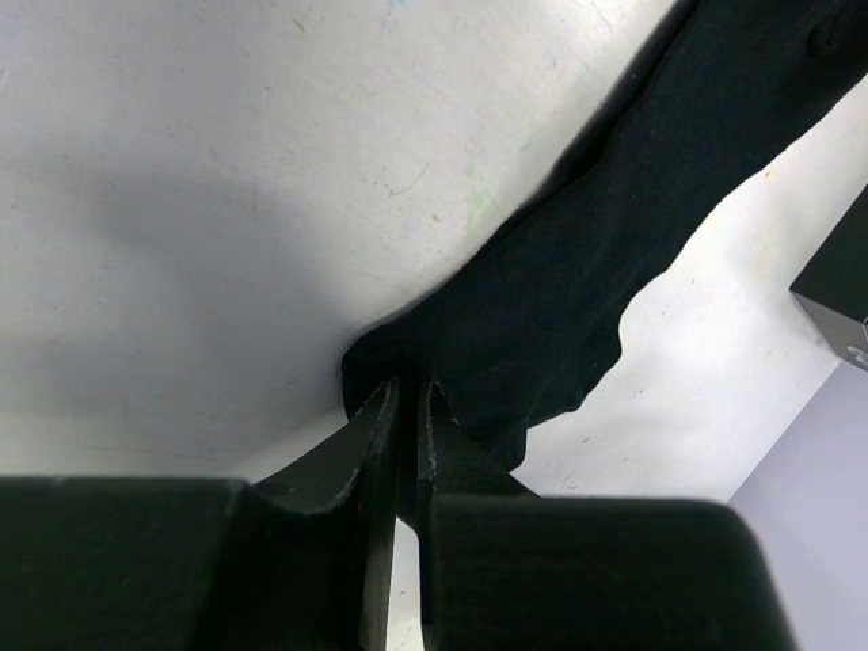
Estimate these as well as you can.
how far is the black box @ (830, 288) away from the gripper tips
Give it in cm. 31.4
Does the black fabric @ (737, 75) sit on the left-hand side of the gripper in this picture? (Y/N) N.
How much approach distance remains between the fingertips and the black fabric @ (737, 75), in cm? 9.0
